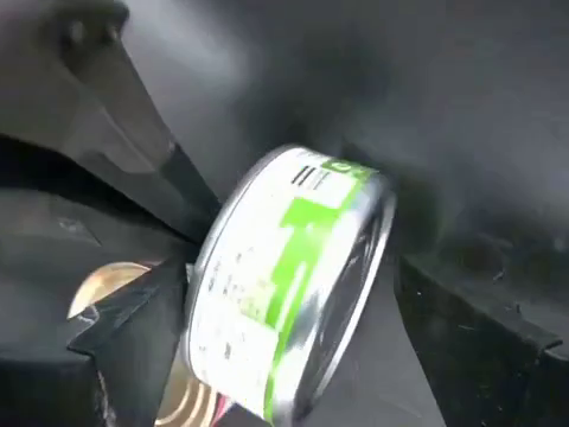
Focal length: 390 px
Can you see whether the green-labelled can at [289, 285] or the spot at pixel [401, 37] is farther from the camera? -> The spot at pixel [401, 37].
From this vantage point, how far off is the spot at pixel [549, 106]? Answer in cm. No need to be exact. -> About 14cm.
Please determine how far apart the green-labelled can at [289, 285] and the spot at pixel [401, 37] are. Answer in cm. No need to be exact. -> About 12cm.
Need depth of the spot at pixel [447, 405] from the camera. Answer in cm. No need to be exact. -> About 9cm.
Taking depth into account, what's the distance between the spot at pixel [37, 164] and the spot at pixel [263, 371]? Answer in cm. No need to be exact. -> About 8cm.
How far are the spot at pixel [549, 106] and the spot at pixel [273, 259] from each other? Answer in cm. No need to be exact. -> About 12cm.
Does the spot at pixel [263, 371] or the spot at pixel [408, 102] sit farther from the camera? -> The spot at pixel [408, 102].
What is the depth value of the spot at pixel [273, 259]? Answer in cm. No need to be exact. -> About 10cm.
